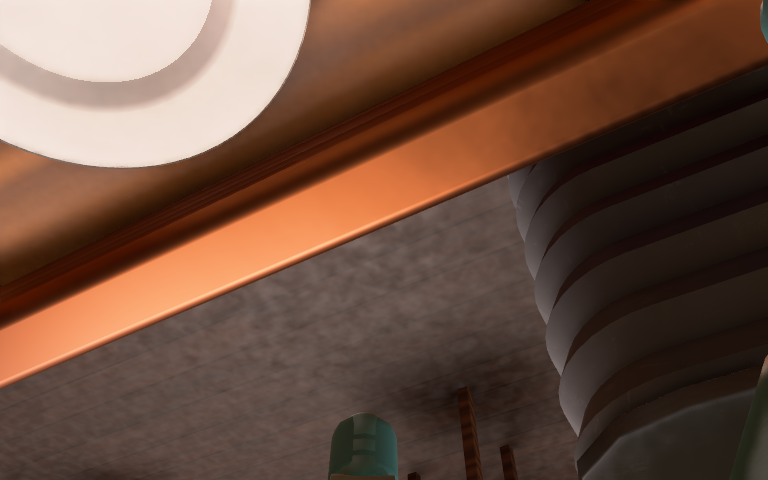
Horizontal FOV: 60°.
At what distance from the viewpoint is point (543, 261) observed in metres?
0.52

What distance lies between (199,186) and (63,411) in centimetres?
220.6

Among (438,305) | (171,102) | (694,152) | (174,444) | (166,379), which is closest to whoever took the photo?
(171,102)

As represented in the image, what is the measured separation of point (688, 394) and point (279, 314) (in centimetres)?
174.5

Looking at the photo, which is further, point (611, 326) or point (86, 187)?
point (86, 187)

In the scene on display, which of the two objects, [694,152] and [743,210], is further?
[694,152]

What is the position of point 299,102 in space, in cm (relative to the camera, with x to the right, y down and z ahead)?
(-5.3, -8.6, 42.0)

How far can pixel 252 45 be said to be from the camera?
379 mm

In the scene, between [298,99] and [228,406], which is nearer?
[298,99]

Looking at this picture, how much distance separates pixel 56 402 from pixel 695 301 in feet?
7.75

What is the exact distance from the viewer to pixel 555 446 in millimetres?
2463

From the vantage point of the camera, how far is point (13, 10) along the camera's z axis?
0.38m

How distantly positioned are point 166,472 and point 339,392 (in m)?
0.84

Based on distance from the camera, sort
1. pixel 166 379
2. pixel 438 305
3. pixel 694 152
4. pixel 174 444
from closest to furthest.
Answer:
pixel 694 152 < pixel 438 305 < pixel 166 379 < pixel 174 444

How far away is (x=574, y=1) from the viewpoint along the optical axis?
1.246 ft

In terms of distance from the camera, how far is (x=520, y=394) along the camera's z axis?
2.27 metres

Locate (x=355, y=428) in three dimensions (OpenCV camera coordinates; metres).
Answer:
(-0.008, 0.050, 0.179)

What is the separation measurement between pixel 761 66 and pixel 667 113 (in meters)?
0.17

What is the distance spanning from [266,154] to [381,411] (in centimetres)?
199.7

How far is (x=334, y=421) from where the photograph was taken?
2.37m

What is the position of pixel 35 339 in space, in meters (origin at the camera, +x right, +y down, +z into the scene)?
(-0.259, 0.074, 0.498)

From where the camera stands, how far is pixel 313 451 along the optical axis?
248.2cm

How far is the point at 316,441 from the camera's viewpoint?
2.44m
